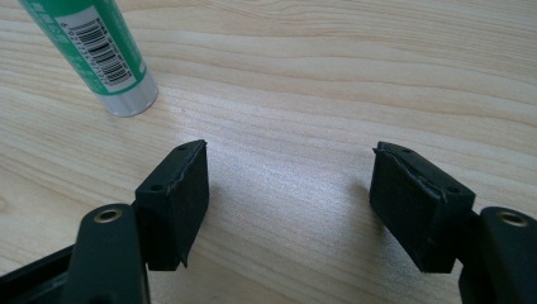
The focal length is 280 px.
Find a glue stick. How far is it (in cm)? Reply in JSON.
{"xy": [95, 51], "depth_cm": 9.3}
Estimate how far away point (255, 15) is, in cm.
15.9
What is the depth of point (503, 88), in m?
0.134
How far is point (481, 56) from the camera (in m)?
0.145
